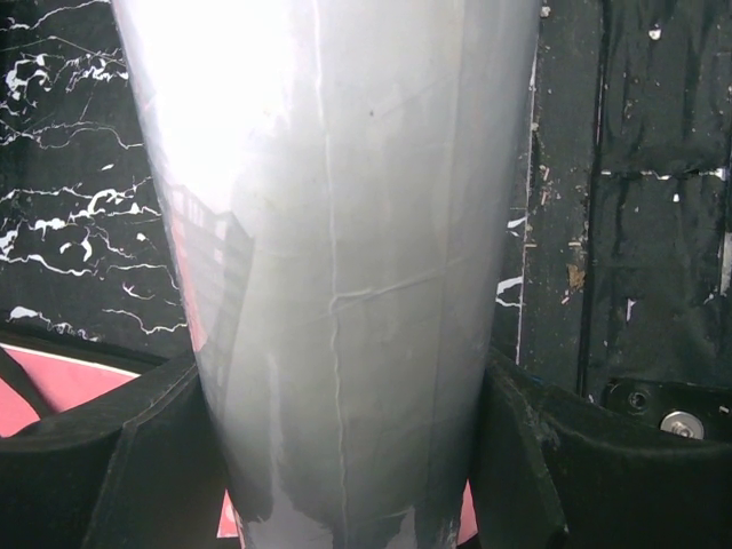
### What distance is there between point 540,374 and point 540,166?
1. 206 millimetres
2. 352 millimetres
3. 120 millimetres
3.

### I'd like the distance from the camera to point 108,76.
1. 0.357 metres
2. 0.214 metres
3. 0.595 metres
1.

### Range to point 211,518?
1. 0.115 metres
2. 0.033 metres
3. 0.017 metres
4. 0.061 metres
1.

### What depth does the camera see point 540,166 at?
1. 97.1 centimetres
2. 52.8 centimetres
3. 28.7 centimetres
3.

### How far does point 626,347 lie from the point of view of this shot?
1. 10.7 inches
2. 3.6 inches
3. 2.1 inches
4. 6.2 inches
1.

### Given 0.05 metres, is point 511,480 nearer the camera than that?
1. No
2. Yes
1.

